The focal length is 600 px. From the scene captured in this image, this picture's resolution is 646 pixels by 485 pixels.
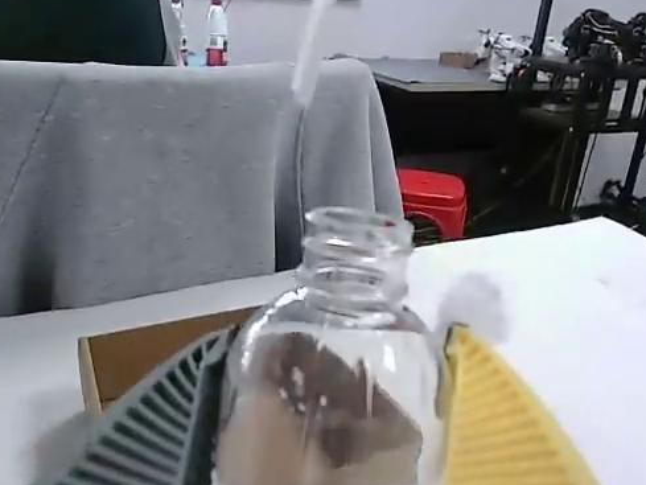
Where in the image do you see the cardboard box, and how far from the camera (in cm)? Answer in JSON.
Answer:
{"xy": [127, 354], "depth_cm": 34.8}

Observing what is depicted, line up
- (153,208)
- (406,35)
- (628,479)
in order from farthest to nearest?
(406,35) > (153,208) > (628,479)

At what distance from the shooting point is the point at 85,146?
43.6 cm

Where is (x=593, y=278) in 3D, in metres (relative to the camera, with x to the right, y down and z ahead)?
(0.230, 0.030, 0.525)

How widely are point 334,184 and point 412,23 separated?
5.306 ft

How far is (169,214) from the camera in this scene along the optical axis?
47.6 centimetres

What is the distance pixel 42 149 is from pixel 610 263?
48.5cm

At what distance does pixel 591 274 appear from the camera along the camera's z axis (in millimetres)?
531

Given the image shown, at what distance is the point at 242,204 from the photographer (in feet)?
1.657

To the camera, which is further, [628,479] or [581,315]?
[581,315]

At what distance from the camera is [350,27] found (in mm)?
1941

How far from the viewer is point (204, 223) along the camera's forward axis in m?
0.492

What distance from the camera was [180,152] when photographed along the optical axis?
1.539 feet

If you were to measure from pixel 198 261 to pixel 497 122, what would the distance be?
1295mm

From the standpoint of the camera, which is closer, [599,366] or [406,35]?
[599,366]

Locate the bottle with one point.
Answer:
(332, 428)

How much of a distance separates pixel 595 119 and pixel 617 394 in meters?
1.097

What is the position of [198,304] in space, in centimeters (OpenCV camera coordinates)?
(-10.0, 5.0, 48.0)

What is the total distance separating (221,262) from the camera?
20.12 inches
